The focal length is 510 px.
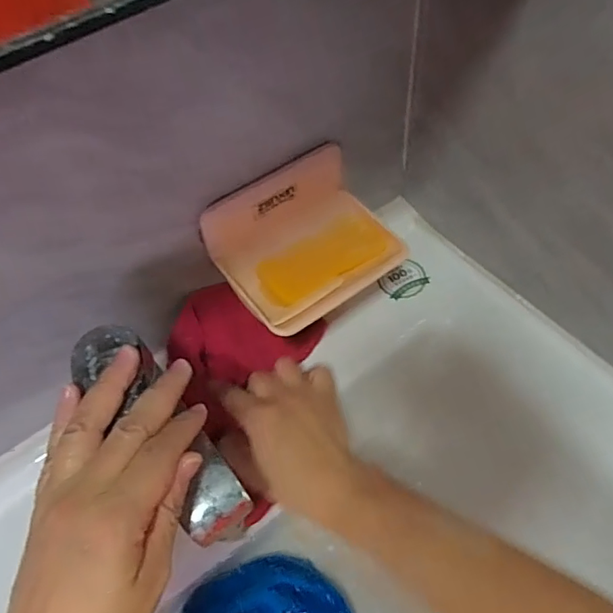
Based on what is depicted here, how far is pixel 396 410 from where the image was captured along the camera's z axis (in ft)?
1.594

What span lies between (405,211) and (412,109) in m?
0.107

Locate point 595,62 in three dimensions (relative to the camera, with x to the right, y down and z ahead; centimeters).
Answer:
(16.1, -13.5, 28.6)

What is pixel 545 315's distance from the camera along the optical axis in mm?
427

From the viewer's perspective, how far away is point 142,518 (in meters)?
0.229

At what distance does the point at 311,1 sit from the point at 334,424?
286mm

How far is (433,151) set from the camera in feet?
1.429

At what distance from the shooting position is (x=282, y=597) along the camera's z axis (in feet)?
1.396

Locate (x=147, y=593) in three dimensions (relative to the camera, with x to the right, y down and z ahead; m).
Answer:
(-0.071, 0.128, 0.227)

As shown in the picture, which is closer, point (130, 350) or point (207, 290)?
point (130, 350)

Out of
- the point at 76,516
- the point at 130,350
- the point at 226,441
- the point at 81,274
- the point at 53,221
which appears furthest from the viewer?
the point at 226,441

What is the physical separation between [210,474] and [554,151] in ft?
0.976

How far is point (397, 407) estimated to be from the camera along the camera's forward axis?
48.5 centimetres

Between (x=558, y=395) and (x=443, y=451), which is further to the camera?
(x=443, y=451)

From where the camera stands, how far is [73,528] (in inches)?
8.66

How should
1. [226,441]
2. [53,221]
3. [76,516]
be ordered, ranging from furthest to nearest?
[226,441]
[53,221]
[76,516]

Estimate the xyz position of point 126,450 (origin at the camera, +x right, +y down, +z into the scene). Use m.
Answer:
(-0.087, 0.069, 0.245)

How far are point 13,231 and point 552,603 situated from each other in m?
0.374

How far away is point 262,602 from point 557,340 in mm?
326

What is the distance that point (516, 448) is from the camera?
436mm

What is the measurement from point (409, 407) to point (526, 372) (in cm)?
10.9

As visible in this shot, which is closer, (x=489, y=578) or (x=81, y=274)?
(x=489, y=578)

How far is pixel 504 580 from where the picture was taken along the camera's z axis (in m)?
0.300
